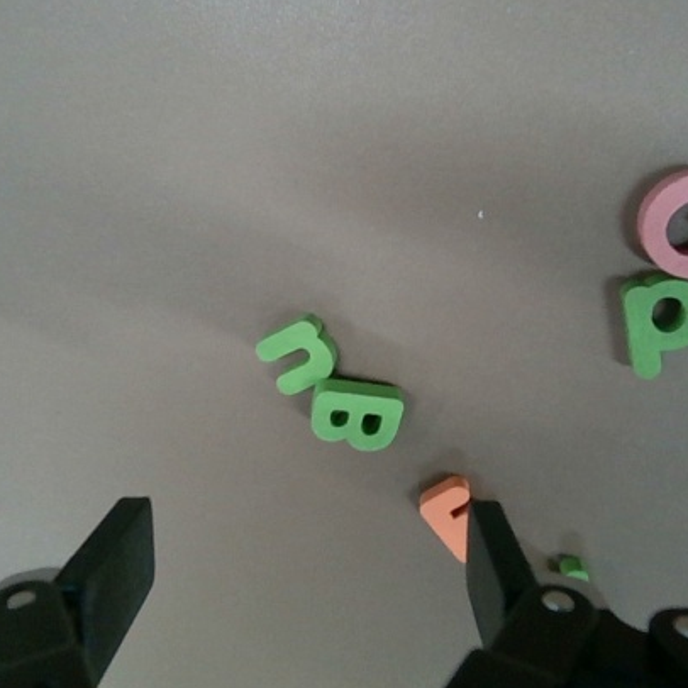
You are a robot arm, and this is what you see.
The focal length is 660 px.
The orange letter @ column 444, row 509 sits 9.5 cm from the gripper's fingertips.
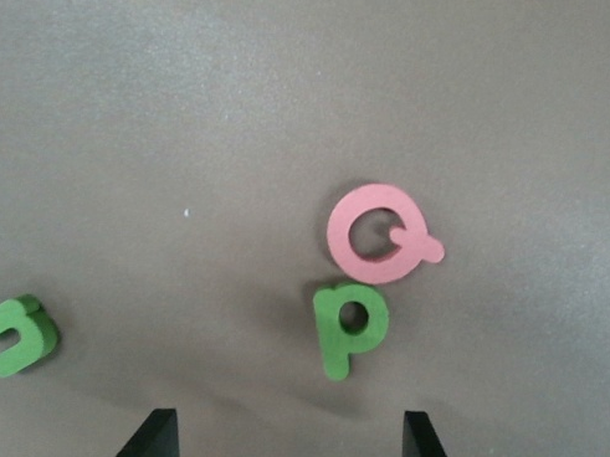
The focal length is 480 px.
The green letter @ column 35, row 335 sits 9.7 cm from the gripper's fingertips.
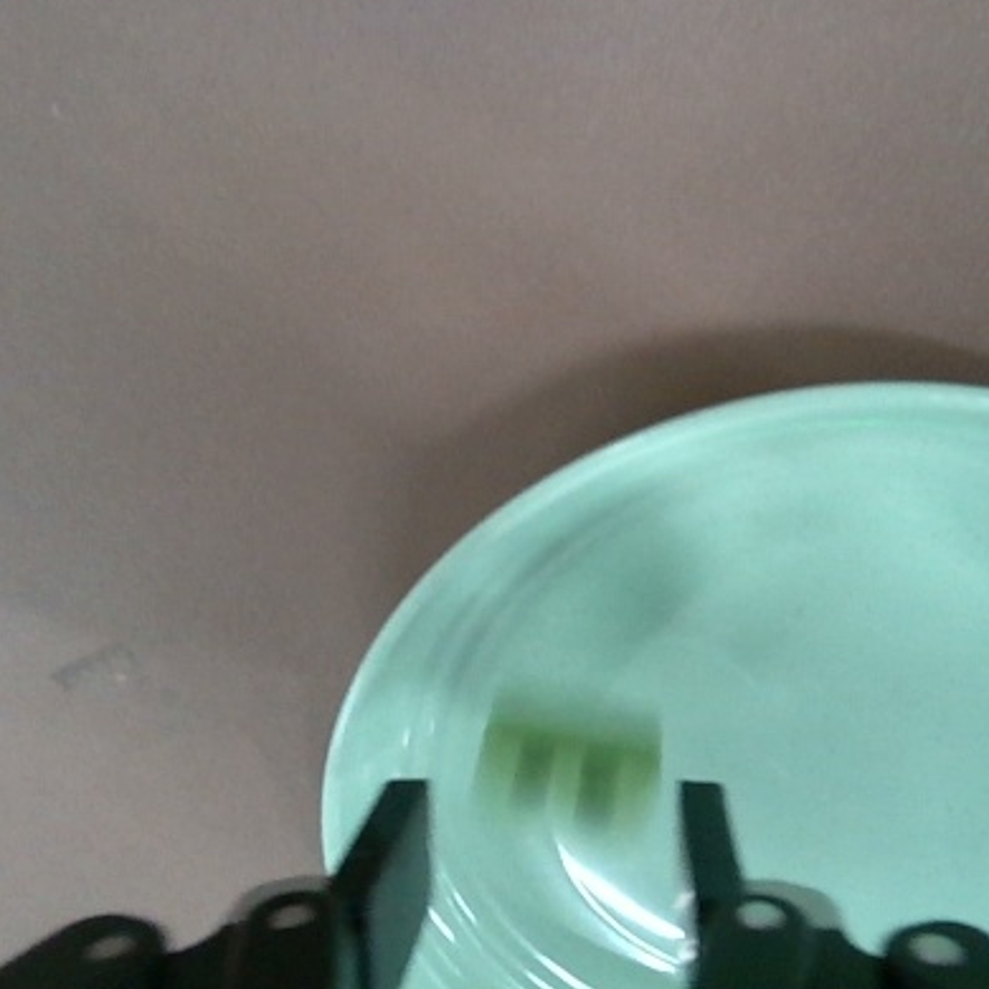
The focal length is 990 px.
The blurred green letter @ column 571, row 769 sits 3.5 cm from the gripper's fingertips.
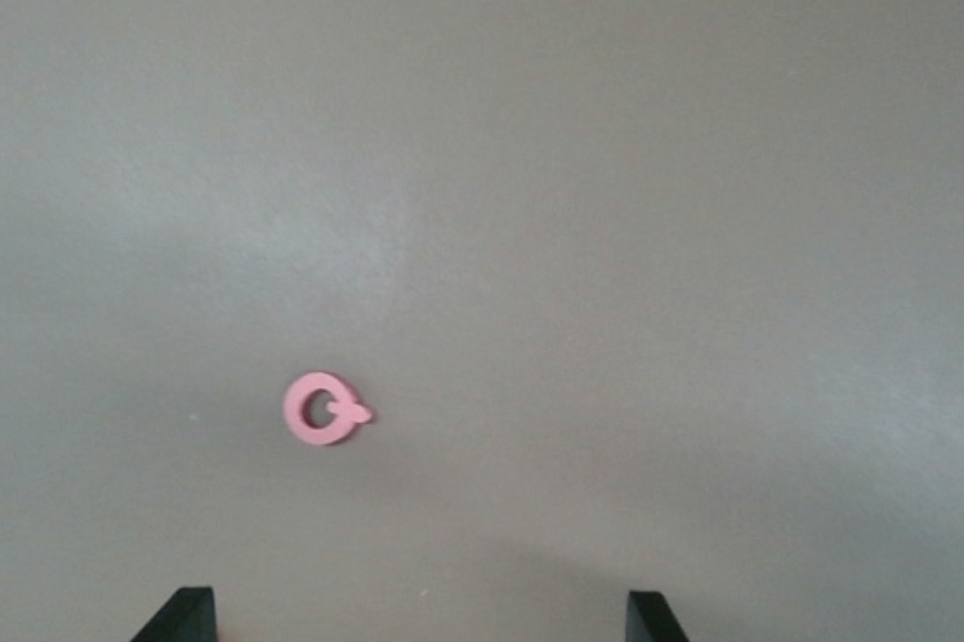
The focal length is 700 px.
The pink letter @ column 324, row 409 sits 17.5 cm from the gripper's fingertips.
